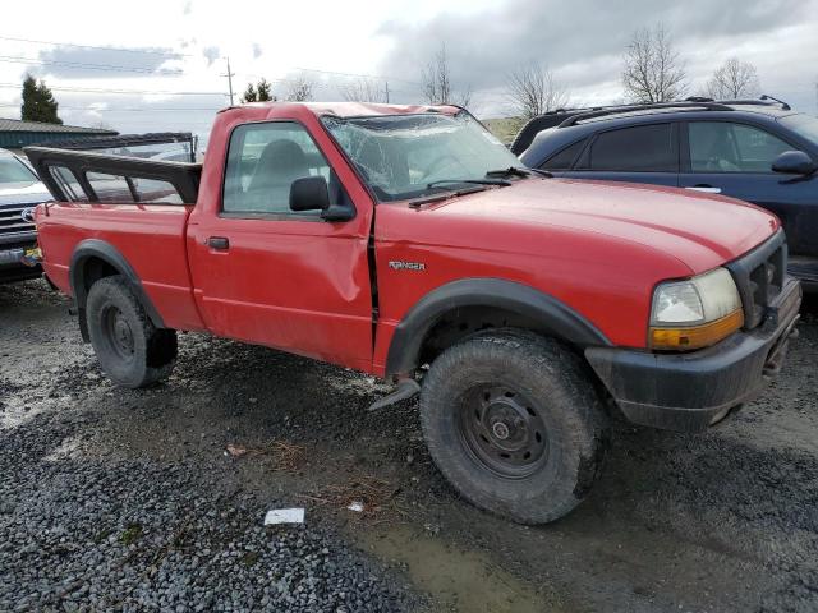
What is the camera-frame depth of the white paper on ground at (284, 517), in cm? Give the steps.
Edges: (264, 517), (304, 516)
Real span across the view ≈ 19.4 cm
Span in pixels = √((304 - 264)² + (517 - 516)²) = 40 px
Focal length ≈ 670 px
Distance from the camera = focal length × real span / span in pixels = 670 × 19.4 / 40 = 324.9 cm
